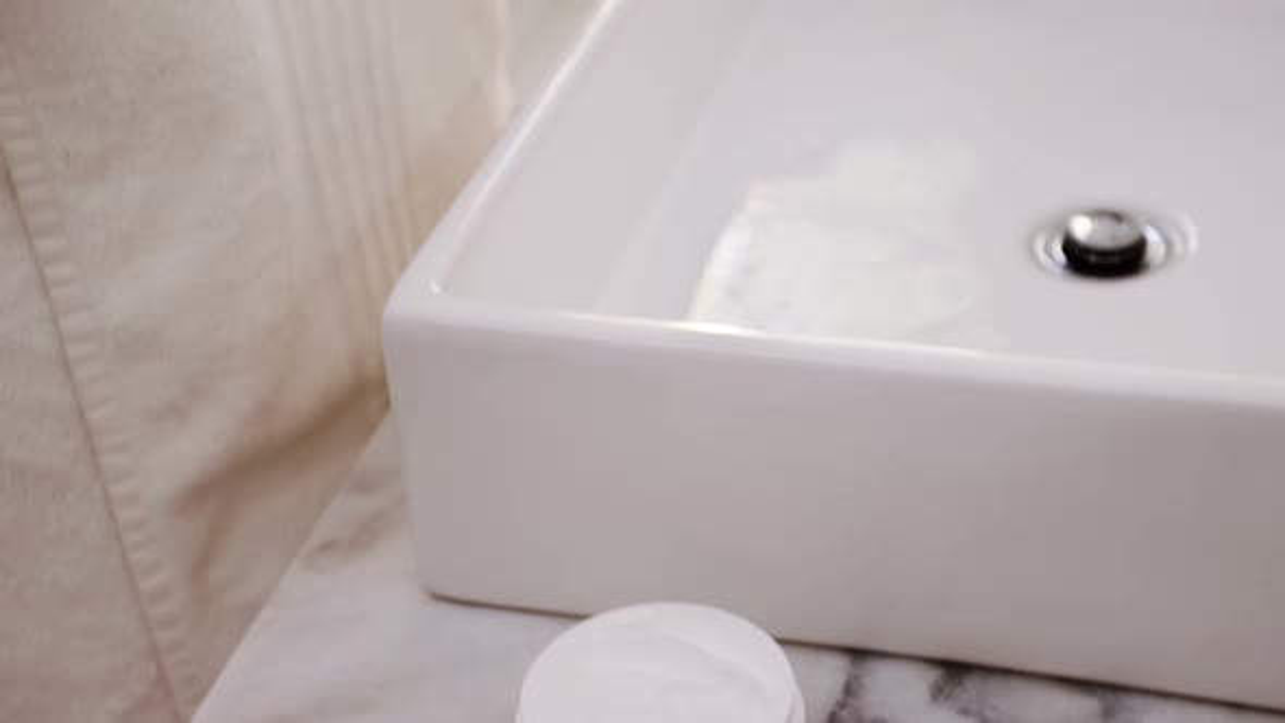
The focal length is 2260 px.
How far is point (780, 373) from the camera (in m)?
0.77
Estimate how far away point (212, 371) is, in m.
0.86
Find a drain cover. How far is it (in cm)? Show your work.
Position in the image: (1107, 244)
Edge pixels: (1035, 244), (1188, 242)
Size in pixels = √((1188 - 1035)² + (244 - 242)²) = 153 px
Actual size ≈ 6.4 cm
Distance from the camera = focal length × actual size / size in pixels = 2260 × 6.4 / 153 = 94.5 cm
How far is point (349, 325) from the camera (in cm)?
93.3
